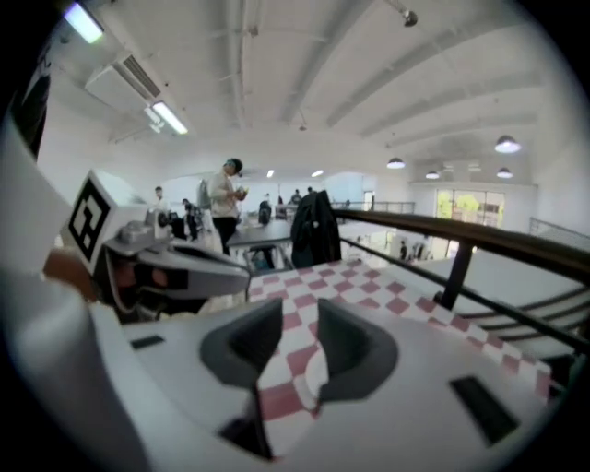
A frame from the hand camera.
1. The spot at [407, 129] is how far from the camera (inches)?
about 113.1 in
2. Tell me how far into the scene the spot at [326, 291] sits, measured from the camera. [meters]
about 0.503 m
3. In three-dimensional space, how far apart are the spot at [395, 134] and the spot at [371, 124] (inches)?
about 33.6 in
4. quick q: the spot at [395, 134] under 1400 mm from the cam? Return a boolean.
false
